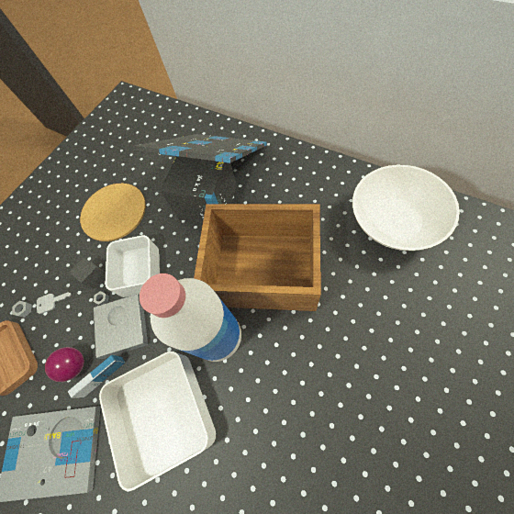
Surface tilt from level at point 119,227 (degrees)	0
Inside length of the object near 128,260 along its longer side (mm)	67
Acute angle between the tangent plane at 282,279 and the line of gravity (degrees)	90
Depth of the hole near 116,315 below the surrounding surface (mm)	4
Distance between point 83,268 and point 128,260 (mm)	57
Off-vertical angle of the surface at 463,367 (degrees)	90
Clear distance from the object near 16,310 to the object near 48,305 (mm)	9
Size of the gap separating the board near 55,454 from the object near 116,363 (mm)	12
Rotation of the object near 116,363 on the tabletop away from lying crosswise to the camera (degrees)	41
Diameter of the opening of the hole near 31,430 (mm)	12
